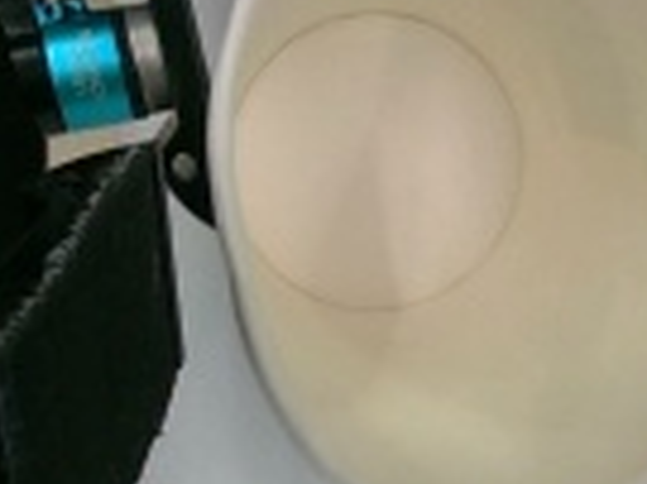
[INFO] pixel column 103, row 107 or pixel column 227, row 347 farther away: pixel column 227, row 347
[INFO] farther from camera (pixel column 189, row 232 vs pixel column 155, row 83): pixel column 189, row 232
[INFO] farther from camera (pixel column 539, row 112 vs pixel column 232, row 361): pixel column 232, row 361
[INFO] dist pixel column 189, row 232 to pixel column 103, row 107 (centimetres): 8
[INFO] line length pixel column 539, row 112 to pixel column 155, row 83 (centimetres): 5
